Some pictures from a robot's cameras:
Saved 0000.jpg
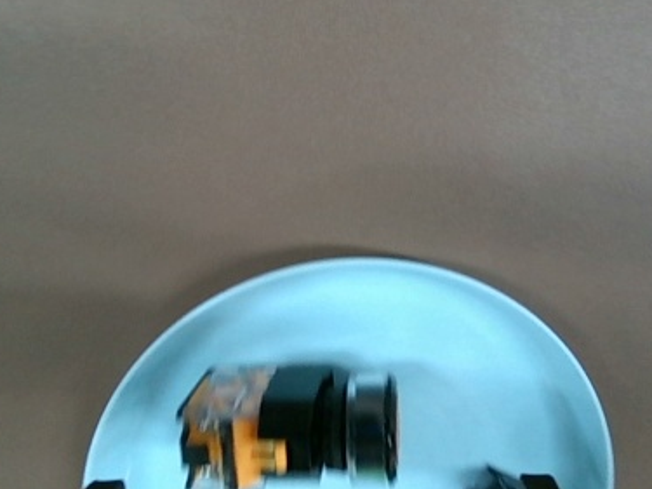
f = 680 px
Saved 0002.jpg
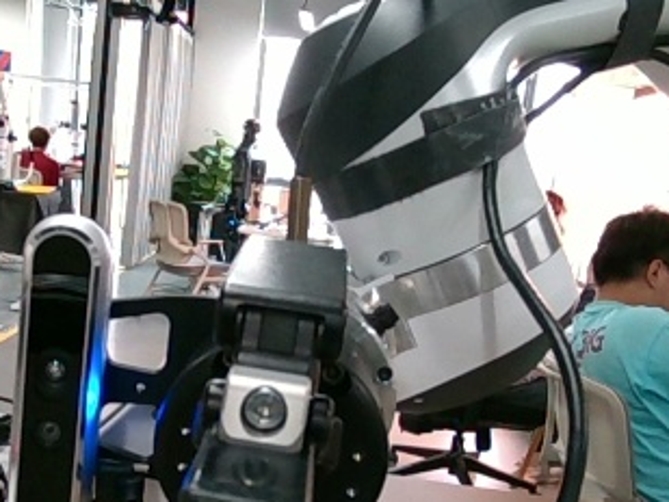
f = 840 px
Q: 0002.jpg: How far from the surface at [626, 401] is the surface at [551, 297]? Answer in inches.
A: 71.9
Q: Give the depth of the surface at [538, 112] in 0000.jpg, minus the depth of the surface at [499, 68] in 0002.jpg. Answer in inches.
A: -6.6
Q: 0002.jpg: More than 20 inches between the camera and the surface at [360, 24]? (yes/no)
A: No.
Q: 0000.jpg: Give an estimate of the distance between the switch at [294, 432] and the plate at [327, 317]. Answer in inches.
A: 1.7
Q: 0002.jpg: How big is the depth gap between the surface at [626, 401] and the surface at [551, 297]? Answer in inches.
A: 66.4
